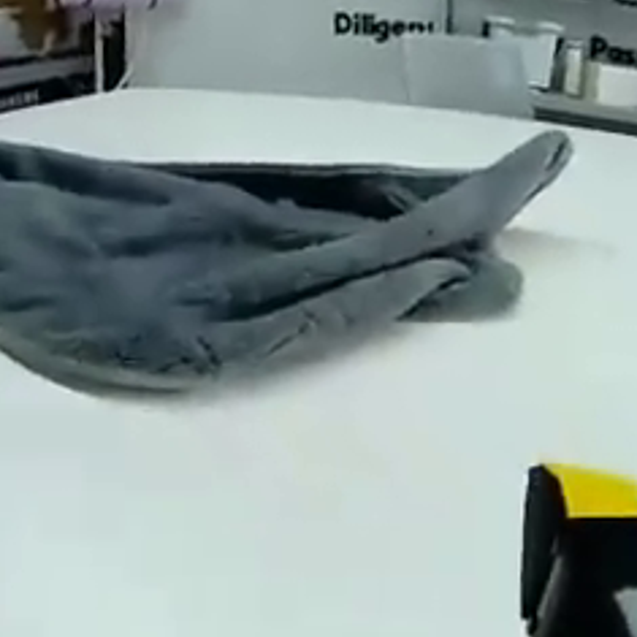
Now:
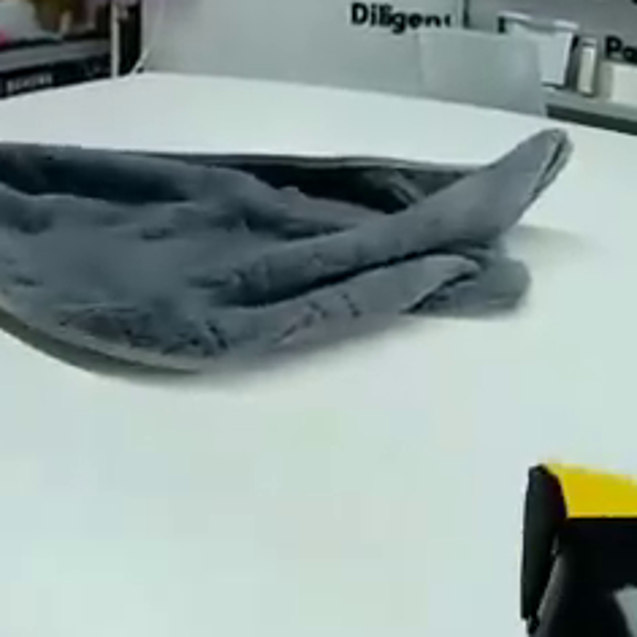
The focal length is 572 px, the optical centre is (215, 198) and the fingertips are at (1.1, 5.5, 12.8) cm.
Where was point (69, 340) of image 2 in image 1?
[59, 363]
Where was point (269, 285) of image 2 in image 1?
[260, 298]
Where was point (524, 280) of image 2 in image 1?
[516, 282]
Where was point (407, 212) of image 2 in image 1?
[402, 219]
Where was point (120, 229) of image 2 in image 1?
[114, 245]
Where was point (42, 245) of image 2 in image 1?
[35, 264]
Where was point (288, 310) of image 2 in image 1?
[281, 321]
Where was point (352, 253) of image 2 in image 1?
[343, 263]
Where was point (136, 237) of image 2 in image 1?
[129, 253]
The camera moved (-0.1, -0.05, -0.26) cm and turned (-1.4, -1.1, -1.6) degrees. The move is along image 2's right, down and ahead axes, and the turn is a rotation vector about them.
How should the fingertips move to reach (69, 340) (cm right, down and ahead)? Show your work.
In image 1: (59, 363)
Lens distortion: small
Without the rotation = (59, 363) rotated by (1.4, 1.1, 1.6) degrees = (67, 343)
Shift in y = 343 - 340 = 3 px, too small to triangulate
Estimated depth ~ 26.8 cm
Right of the camera ~ -7.2 cm
Down from the camera ~ 7.0 cm
From the fingertips = (right, down, depth) - fingertips = (-7.2, 7.0, 26.8) - (1.1, 5.5, 12.8) = (-8.3, 1.5, 14.0) cm
Between the fingers? no
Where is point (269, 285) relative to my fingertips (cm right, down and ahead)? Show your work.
In image 1: (260, 298)
Lens distortion: small
Without the rotation = (260, 298) rotated by (1.4, 1.1, 1.6) degrees = (268, 285)
Shift in x = 268 - 269 = -1 px, too small to triangulate
Estimated depth ~ 28.6 cm
Right of the camera = (x - centre x) * depth / focal length = (269 - 215) * 28.6 / 572 = 2.7 cm
Down from the camera = (y - centre y) * depth / focal length = (285 - 198) * 28.6 / 572 = 4.4 cm
From the fingertips = (right, down, depth) - fingertips = (2.7, 4.4, 28.6) - (1.1, 5.5, 12.8) = (1.6, -1.1, 15.8) cm
Between the fingers? no
